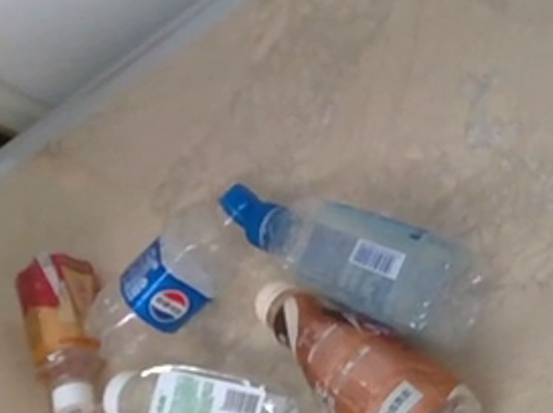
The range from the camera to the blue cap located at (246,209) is 0.543 m.
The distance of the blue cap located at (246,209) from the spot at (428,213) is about 0.121 m.
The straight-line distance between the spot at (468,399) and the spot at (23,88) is 0.655 m.
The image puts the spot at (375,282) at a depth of 0.441 m.
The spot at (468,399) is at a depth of 0.406 m.
